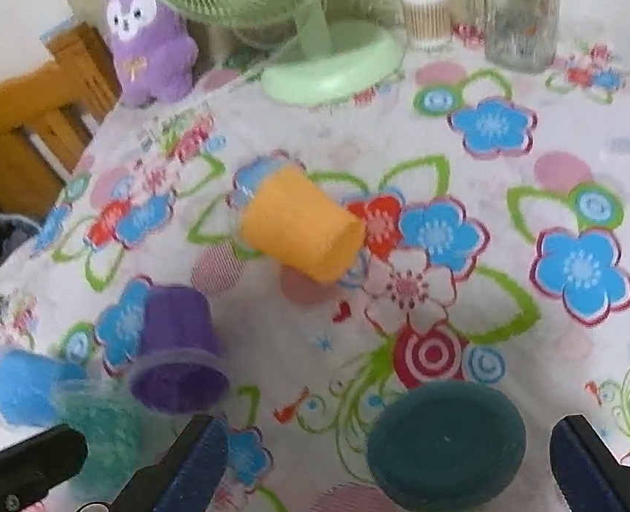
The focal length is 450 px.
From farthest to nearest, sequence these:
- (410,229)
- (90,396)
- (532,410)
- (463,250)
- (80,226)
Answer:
(80,226) → (410,229) → (463,250) → (90,396) → (532,410)

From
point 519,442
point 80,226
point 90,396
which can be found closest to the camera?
point 519,442

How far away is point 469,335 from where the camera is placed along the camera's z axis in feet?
0.929

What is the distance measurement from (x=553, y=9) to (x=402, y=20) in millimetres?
223

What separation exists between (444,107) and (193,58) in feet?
1.118

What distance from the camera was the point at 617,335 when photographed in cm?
25.0

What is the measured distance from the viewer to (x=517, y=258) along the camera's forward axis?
30.6 cm

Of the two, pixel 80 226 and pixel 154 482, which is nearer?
pixel 154 482

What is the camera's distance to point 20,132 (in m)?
0.763

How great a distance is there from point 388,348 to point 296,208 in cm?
11.4

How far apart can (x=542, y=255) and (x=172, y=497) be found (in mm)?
298

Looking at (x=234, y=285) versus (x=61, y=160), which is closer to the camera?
(x=234, y=285)

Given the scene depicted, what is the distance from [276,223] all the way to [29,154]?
0.785m

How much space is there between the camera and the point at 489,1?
391 mm

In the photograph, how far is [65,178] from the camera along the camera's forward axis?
0.891 meters

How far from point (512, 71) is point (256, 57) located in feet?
1.118

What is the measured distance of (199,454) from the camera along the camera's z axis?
96mm

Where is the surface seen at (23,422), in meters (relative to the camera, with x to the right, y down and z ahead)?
(-0.246, 0.125, 0.297)

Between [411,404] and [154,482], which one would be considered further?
[411,404]

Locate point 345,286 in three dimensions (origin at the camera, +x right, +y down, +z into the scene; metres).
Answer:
(0.022, 0.022, 0.333)

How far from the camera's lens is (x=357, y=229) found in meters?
0.314

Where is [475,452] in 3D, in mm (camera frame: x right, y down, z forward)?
(58, 72, 148)

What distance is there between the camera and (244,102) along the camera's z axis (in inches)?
20.57
